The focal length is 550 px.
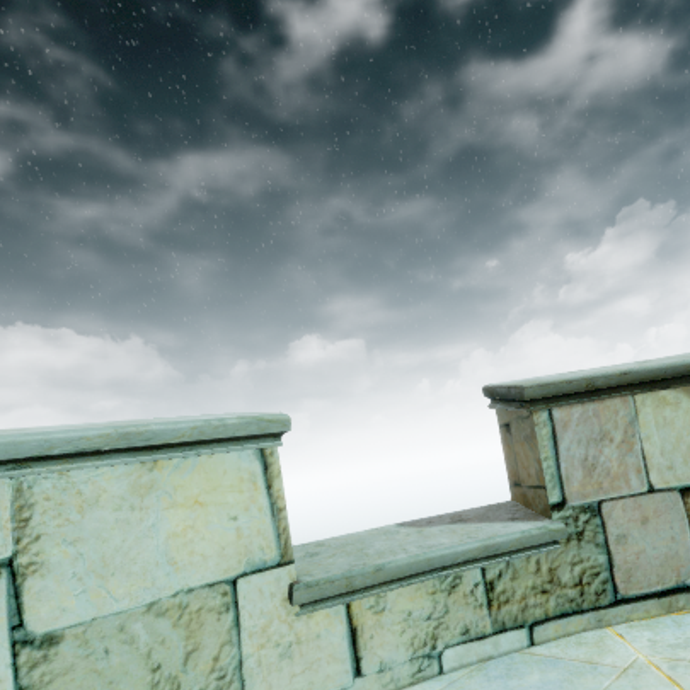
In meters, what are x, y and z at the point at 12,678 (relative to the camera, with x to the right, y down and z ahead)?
(-1.14, 1.17, 1.91)

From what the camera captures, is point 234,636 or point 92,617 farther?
point 234,636

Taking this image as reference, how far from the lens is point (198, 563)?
2315mm

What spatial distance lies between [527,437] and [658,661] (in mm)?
1353

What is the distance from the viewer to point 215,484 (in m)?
2.45

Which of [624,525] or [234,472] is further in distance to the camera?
[624,525]

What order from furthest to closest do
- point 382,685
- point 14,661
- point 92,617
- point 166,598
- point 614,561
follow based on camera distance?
point 614,561, point 382,685, point 166,598, point 92,617, point 14,661

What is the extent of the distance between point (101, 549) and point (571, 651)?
2262 millimetres

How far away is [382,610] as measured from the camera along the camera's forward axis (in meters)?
2.56

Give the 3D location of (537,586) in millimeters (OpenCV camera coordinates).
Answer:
(1070, 1353, 2761)

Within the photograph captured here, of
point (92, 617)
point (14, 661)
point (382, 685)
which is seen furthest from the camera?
point (382, 685)

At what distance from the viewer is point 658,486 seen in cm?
289

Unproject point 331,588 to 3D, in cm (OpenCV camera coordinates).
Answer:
(-6, 116, 246)

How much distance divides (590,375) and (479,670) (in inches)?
67.9

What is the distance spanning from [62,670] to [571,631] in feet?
7.99

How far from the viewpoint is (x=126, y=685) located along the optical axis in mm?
2059

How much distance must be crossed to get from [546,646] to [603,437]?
1.22m

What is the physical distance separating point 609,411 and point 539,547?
2.96 ft

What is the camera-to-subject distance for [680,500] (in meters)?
2.87

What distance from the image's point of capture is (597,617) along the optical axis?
2745mm

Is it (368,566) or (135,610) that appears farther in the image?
(368,566)

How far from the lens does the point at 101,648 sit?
2060 mm

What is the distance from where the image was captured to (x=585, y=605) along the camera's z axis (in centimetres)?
276
